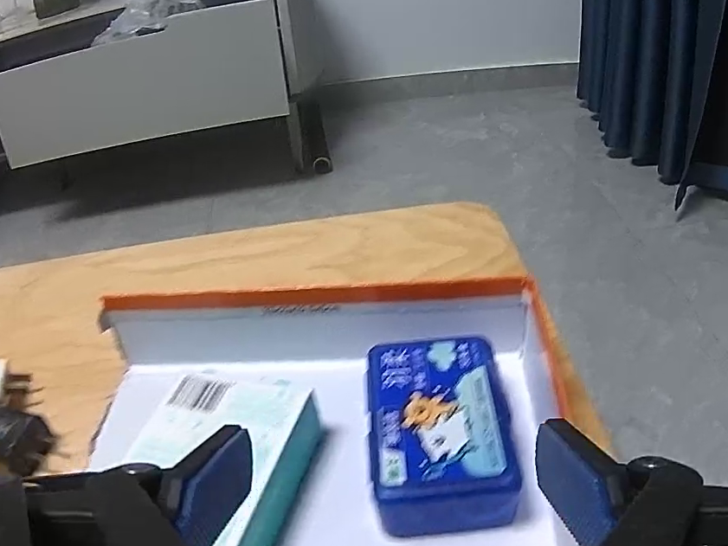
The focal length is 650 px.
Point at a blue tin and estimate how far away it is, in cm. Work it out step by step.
Position in the image: (443, 464)
Edges: (368, 442), (510, 429)
Span in the image = √((510 - 368)² + (442 - 429)²) = 143 px
True span ≈ 5.6 cm
Distance from the camera = focal length · true span / span in the image = 650 · 5.6 / 143 = 25.5 cm
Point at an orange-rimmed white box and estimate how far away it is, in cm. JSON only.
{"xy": [309, 335], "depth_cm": 32.3}
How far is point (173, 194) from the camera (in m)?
1.349
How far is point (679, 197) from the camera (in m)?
1.086
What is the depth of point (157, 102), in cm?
111.6
